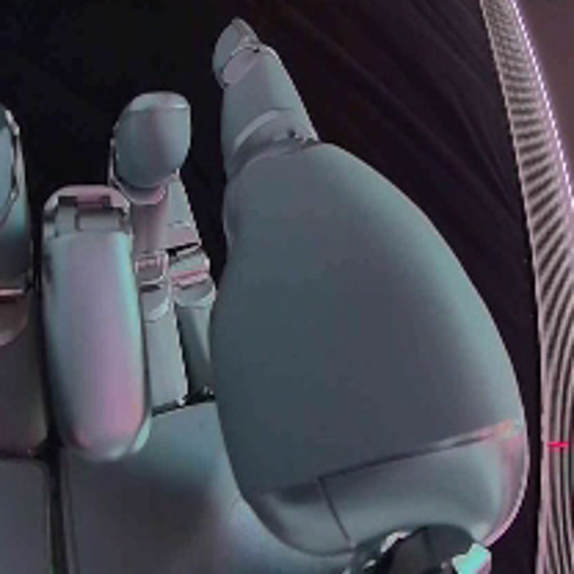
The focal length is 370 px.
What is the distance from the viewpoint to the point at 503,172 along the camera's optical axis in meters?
1.415

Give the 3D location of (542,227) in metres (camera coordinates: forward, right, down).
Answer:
(1.349, 1.062, -0.143)

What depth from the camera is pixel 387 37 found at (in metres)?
1.144

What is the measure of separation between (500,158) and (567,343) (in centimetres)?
67.3

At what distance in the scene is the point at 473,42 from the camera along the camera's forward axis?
5.307ft

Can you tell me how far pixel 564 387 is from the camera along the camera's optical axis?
1109 millimetres

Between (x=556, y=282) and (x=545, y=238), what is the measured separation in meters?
0.165

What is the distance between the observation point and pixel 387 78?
1084 mm

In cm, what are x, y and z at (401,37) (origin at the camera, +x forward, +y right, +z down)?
(120.2, 44.1, -71.4)

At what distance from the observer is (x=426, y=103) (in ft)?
3.876

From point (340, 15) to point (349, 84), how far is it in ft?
0.753

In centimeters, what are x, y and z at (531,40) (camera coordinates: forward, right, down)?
(158.2, 136.4, -97.7)

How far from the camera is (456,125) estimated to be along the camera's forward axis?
1267 mm

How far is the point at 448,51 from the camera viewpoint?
55.17 inches

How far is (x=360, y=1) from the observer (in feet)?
3.637

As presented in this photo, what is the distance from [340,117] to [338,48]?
20.5cm
